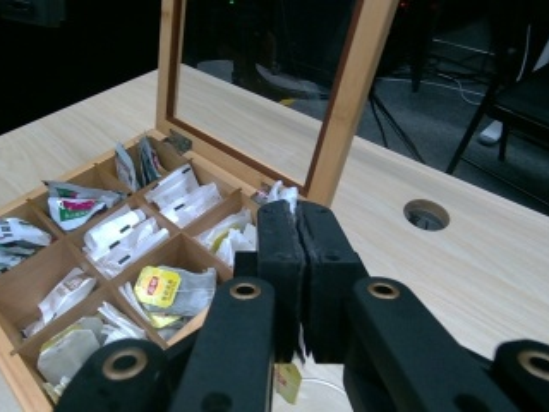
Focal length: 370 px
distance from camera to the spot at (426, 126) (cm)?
roughly 167.7 centimetres
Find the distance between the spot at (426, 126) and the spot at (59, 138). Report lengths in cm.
roughly 153.2 centimetres
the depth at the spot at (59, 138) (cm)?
roughly 53.3 centimetres
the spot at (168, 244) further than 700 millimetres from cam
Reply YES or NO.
NO
